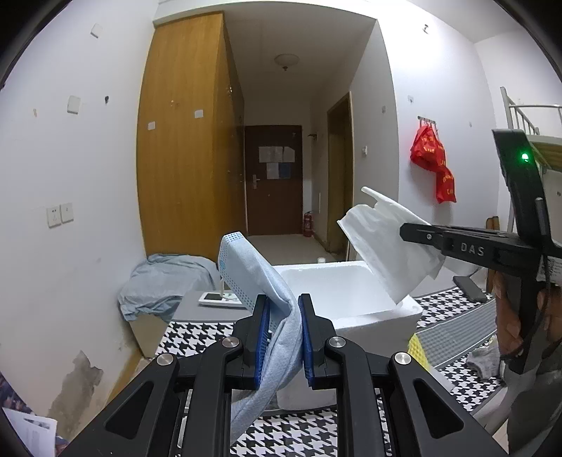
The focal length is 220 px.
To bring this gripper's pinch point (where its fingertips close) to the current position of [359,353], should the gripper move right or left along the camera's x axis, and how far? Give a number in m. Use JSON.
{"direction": "right", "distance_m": 0.027}

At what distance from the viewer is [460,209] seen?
143.1cm

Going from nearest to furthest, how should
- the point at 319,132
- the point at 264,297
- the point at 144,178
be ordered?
the point at 264,297 < the point at 144,178 < the point at 319,132

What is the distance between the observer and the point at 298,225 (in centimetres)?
408.3

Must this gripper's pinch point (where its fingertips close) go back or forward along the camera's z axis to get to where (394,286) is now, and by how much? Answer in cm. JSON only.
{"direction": "forward", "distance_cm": 7.7}

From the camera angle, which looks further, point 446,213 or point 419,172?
point 446,213

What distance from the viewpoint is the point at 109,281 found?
3.020 ft

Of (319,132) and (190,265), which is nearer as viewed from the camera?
(190,265)

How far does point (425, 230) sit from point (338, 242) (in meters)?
2.916

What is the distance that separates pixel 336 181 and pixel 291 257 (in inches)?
47.45

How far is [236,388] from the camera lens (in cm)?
6.2

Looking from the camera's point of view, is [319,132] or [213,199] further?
[319,132]

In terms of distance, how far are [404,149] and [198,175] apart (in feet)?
4.701

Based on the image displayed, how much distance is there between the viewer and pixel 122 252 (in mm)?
1079

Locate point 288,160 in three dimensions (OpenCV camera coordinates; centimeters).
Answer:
(10.9, -152.7, 371.3)

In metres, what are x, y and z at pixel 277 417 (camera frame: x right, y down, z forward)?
(-0.007, 0.243, 0.235)

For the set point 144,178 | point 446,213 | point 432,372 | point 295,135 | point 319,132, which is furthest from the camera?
point 295,135

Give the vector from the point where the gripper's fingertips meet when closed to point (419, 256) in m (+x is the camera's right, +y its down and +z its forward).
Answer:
(0.138, -0.023, 0.057)

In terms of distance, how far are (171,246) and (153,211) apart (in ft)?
0.950

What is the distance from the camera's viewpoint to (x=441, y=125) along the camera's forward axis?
1.203m

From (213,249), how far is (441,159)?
178.8cm

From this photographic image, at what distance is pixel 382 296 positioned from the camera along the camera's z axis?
0.942 ft

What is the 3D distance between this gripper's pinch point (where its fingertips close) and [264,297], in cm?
2.2

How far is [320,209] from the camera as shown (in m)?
3.351

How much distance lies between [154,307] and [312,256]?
2.301 metres

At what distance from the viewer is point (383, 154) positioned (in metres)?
1.467

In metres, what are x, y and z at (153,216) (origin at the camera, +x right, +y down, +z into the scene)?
(-0.918, -0.205, 1.333)
